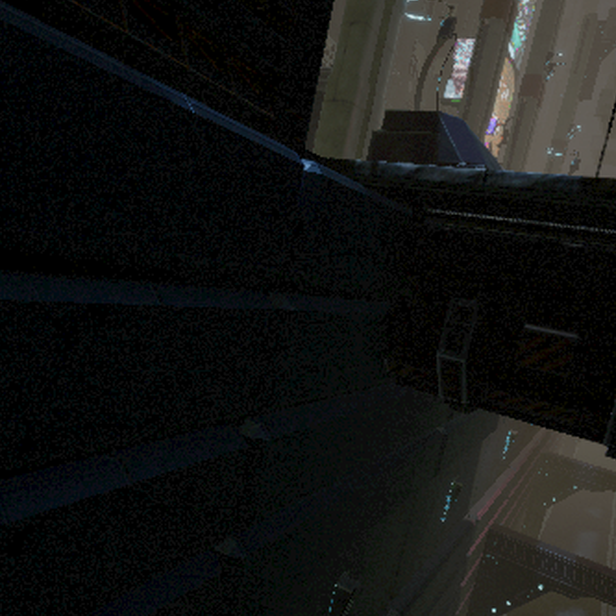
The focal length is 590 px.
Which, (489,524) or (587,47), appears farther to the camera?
(587,47)

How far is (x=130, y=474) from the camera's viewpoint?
2.99 metres

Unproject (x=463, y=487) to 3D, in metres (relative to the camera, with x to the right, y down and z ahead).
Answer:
(2.97, 3.62, 12.48)

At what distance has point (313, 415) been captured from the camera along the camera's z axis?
5.03 m

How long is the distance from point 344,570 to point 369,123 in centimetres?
1108

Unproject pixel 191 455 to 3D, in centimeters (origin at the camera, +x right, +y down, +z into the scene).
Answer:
(-72, 90, 347)

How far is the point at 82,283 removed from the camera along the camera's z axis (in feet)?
8.12

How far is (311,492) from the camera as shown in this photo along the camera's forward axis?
5229 millimetres

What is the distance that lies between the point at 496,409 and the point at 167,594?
3.74m

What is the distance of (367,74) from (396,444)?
10.2 m

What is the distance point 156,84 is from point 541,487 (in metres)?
29.4

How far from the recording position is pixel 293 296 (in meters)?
4.30

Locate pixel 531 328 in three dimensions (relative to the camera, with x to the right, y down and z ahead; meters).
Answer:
(1.79, 0.19, 5.32)

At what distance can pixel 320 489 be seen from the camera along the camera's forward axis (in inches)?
213

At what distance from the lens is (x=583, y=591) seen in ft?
54.4

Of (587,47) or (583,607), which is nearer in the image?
(583,607)

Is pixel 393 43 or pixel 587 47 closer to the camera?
pixel 393 43

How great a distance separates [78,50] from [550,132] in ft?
259

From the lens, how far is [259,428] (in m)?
4.27

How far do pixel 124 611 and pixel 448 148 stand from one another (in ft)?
29.5

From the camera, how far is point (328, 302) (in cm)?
482

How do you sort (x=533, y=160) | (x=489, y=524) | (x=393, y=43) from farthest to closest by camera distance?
1. (x=533, y=160)
2. (x=489, y=524)
3. (x=393, y=43)

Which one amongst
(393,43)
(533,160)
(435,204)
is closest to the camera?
(435,204)
